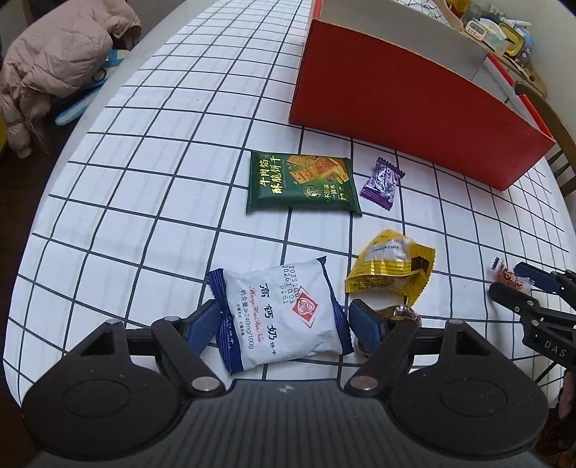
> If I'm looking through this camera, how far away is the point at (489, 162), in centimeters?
21.8 centimeters
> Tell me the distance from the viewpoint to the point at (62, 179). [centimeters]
17.8 centimeters
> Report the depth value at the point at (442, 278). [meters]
0.194 meters
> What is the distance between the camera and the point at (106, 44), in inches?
20.5 inches
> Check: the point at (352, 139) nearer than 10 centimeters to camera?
no
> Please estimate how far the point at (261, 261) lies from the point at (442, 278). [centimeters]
14.8 centimeters
